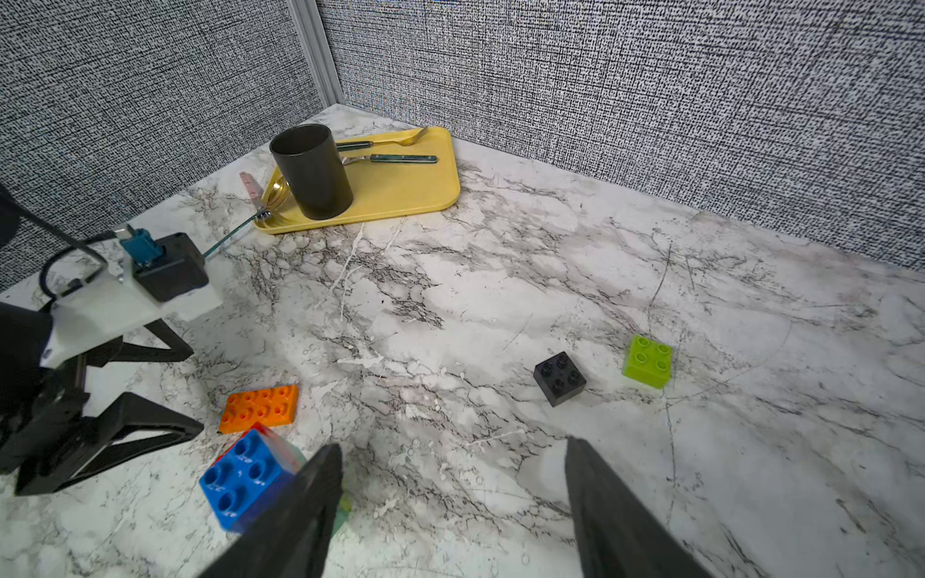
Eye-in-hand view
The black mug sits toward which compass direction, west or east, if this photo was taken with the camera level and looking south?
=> east
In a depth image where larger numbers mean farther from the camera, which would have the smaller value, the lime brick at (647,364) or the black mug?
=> the lime brick
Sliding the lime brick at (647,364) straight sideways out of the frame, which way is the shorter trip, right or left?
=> right
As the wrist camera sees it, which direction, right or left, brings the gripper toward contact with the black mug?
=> left
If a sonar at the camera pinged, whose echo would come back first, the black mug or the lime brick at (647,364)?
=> the lime brick
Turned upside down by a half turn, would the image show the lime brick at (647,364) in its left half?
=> yes
